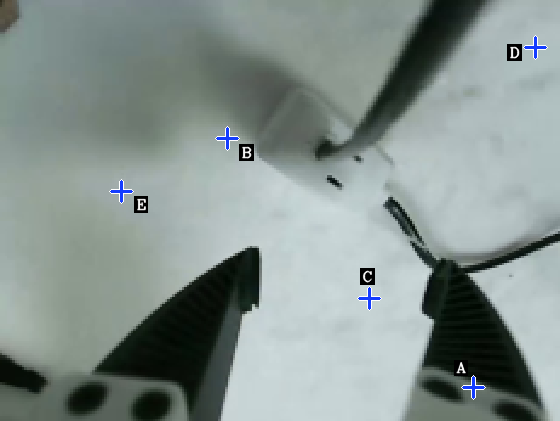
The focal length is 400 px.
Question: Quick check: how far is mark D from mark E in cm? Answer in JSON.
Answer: {"answer_cm": 18.3}

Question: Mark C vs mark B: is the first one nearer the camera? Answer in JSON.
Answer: {"answer": false}

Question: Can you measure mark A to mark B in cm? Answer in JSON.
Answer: {"answer_cm": 11.8}

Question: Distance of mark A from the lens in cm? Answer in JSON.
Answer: {"answer_cm": 7.5}

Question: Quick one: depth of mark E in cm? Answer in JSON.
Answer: {"answer_cm": 15.7}

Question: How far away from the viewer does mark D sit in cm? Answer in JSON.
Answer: {"answer_cm": 17.1}

